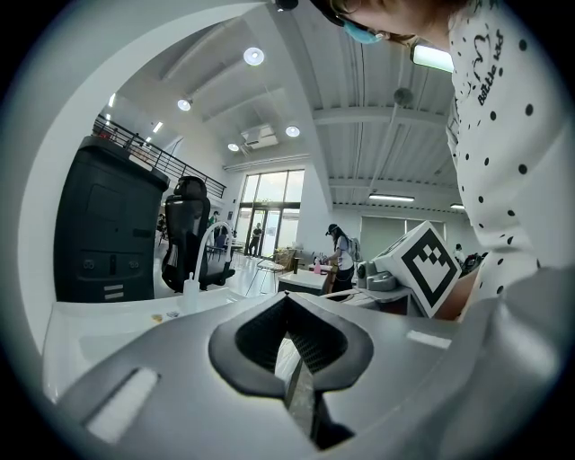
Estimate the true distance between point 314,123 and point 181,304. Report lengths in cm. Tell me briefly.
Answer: 210 cm
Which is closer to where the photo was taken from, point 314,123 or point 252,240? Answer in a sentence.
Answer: Pretty sure it's point 314,123.
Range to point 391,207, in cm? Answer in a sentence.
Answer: Point 391,207 sits about 426 cm away.
